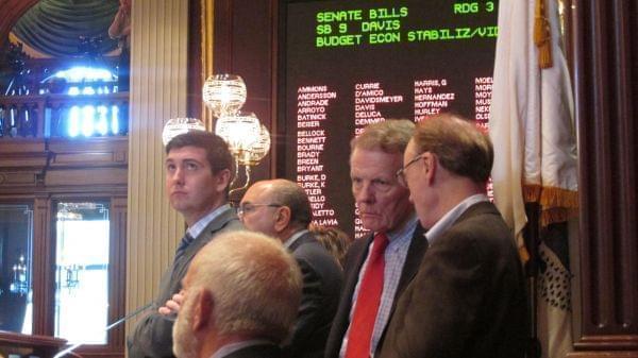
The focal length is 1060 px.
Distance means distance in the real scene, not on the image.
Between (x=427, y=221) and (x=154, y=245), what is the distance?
4982 millimetres

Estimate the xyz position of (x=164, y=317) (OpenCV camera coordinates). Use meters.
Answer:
(-0.42, 0.37, 2.88)

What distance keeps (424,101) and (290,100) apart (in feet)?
2.82

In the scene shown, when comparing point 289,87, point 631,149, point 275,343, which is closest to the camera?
point 275,343

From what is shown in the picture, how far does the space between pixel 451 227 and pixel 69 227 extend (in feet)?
28.2

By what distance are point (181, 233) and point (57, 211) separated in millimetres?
3649

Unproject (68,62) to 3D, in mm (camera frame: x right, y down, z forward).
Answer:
(-2763, -1291, 11727)

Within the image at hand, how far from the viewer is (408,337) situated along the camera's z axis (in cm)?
220

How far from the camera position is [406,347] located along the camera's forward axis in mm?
2199

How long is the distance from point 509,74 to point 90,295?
8.08 m

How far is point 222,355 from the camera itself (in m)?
1.94

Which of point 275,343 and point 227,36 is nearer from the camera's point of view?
point 275,343

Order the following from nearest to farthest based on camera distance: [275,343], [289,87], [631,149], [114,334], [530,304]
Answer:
[275,343] < [631,149] < [530,304] < [289,87] < [114,334]

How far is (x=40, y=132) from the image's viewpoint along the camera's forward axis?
10734 mm

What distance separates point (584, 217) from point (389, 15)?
424cm

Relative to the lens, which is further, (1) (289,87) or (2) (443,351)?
(1) (289,87)

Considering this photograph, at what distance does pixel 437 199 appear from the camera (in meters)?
2.35

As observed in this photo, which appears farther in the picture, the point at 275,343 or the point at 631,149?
the point at 631,149

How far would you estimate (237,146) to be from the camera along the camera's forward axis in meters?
6.09

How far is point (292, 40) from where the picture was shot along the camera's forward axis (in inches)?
264

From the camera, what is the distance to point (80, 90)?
11.2 meters

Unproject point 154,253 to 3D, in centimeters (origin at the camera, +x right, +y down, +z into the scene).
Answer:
(-110, 50, 714)

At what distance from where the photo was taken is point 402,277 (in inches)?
103
